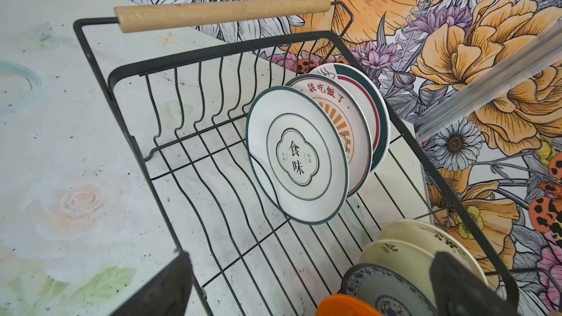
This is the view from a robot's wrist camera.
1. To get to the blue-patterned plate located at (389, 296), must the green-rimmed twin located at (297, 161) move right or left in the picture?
Right.
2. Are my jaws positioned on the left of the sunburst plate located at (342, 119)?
Yes.
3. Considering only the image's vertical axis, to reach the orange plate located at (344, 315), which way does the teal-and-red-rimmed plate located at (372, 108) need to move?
Down.
